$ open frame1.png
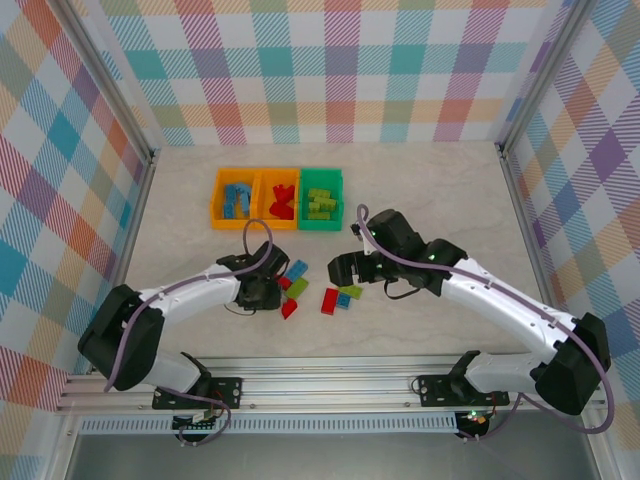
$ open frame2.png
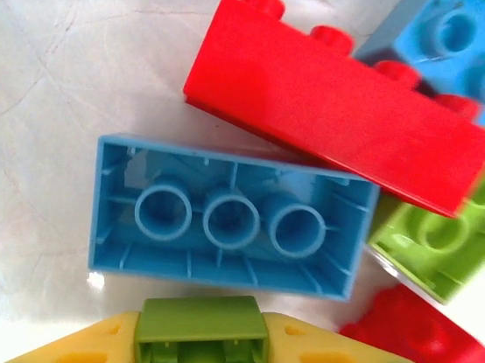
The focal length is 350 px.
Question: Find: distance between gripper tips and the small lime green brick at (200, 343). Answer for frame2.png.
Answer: About 1.0 cm.

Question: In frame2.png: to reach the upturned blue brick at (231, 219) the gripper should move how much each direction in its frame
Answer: 0.7 cm to the right, then 2.9 cm up, then 1.0 cm forward.

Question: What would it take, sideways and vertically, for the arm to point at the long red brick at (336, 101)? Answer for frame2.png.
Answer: 2.6 cm to the right, then 6.1 cm up.

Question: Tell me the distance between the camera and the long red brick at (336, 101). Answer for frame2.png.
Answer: About 6.7 cm.

